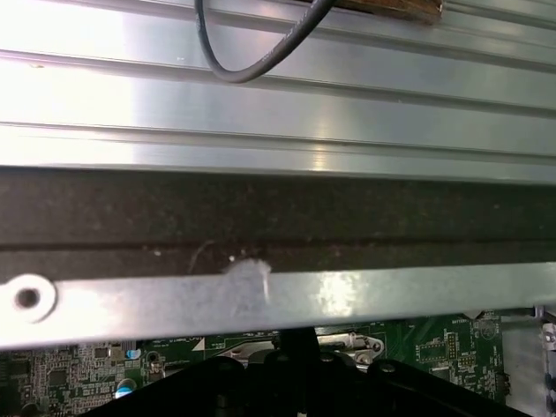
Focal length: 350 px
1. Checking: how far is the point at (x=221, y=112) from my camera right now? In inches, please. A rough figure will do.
Measured from the camera, the point at (x=221, y=112) is 9 inches away.
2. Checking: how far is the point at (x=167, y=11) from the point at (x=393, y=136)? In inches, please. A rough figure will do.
The Euclidean distance from the point at (x=167, y=11) to the point at (x=393, y=136) measures 7 inches.
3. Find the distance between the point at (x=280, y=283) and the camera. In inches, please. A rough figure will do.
Looking through the camera, the point at (x=280, y=283) is about 2 inches away.
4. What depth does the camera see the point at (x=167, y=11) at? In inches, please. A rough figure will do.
The point at (x=167, y=11) lies at roughly 9 inches from the camera.
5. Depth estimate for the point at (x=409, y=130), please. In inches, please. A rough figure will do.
In this image, the depth of the point at (x=409, y=130) is roughly 10 inches.
